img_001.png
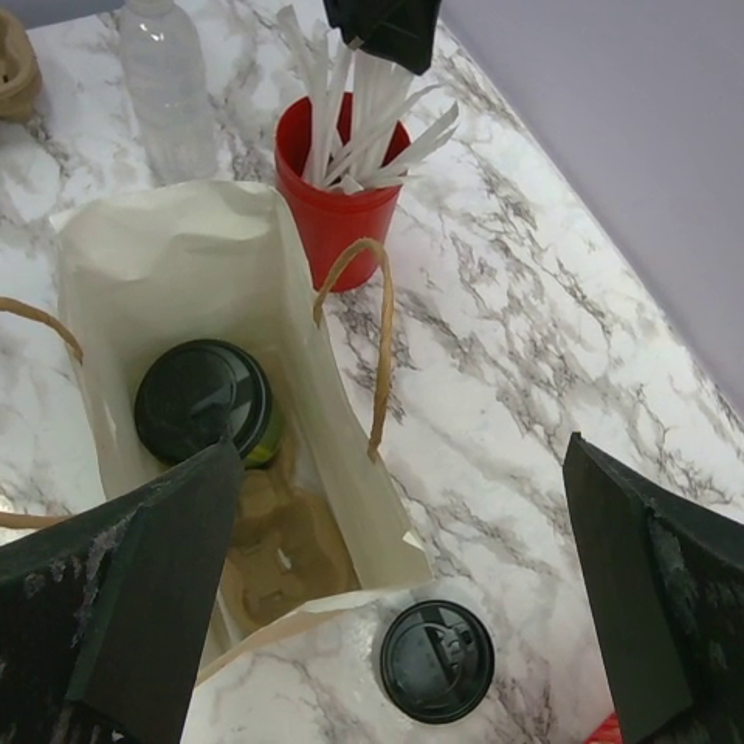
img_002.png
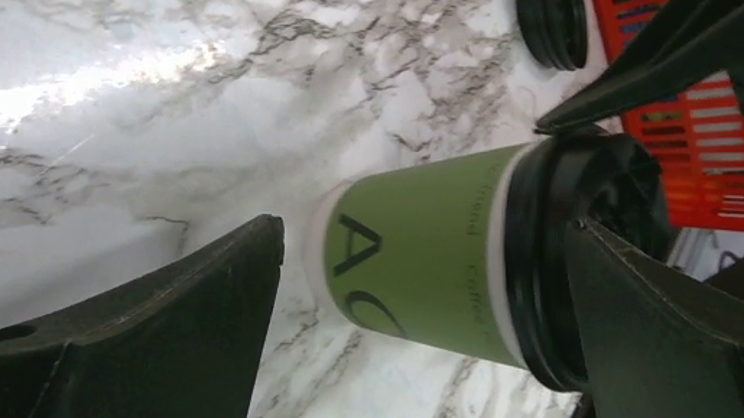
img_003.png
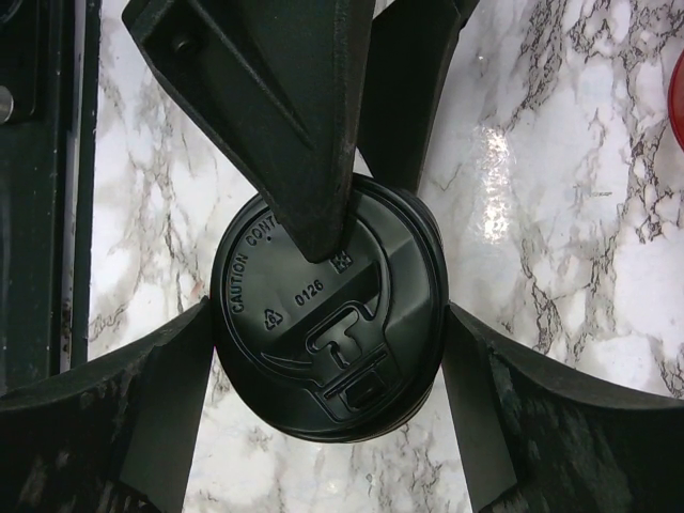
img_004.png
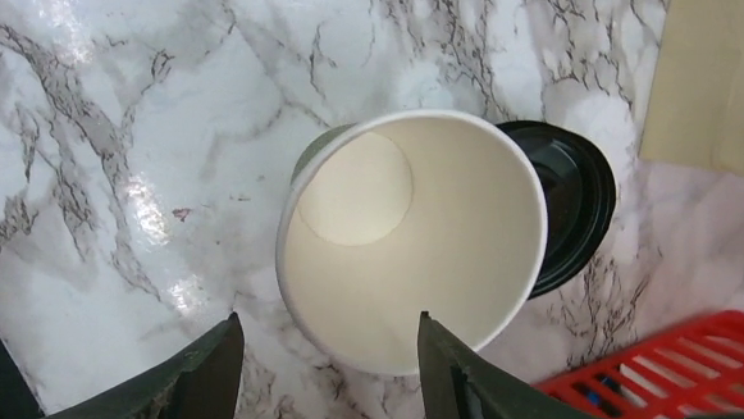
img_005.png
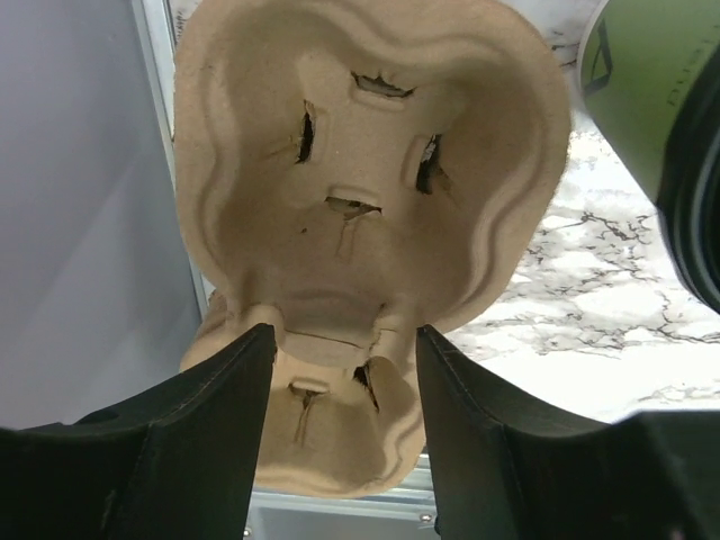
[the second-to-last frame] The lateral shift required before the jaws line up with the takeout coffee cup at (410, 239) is 3.8 centimeters to the right.
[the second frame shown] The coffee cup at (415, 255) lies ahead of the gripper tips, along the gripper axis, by 1.3 centimeters.
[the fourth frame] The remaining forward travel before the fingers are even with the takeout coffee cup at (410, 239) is 9.3 centimeters.
